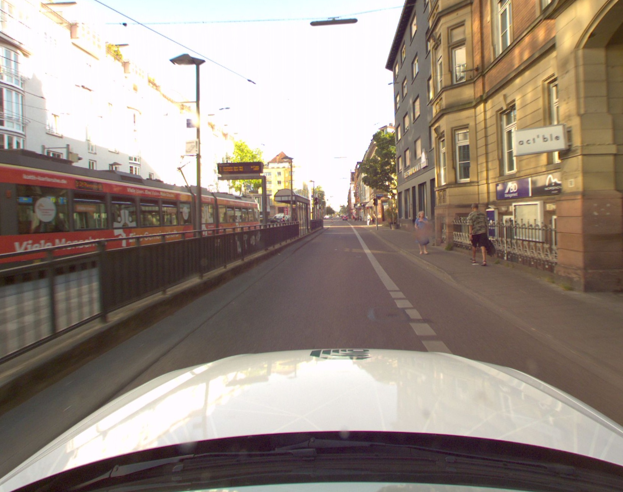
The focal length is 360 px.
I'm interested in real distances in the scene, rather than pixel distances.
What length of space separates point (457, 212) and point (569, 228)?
7150mm

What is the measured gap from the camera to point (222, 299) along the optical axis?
7013mm

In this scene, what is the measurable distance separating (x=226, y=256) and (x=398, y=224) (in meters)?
26.6

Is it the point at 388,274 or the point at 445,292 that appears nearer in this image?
the point at 445,292

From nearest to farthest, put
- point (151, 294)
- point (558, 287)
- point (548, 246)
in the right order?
point (151, 294) < point (558, 287) < point (548, 246)

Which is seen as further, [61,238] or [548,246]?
[61,238]

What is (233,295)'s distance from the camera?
24.1 feet

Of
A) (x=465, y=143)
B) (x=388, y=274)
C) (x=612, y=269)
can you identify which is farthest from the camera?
(x=465, y=143)

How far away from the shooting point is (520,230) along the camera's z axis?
33.4 ft

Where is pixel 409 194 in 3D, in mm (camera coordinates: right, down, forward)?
(8109, -4227, 28734)

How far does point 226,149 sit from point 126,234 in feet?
175

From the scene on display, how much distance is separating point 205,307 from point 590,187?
7.38m

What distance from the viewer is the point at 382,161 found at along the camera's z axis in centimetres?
4138

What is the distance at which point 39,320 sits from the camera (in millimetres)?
4979

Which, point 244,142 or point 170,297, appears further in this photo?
point 244,142

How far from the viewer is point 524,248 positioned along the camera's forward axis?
8.61 metres

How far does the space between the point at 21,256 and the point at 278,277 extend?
6407 millimetres

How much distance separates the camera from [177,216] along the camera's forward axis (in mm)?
18032

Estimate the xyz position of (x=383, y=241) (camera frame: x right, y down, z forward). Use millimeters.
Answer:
(4217, -280, 20508)

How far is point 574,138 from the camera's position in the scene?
6.43 m

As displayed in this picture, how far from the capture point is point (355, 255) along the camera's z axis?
13915mm

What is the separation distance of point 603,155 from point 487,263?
401 cm

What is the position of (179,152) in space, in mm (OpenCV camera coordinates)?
(-16990, -12145, 47273)
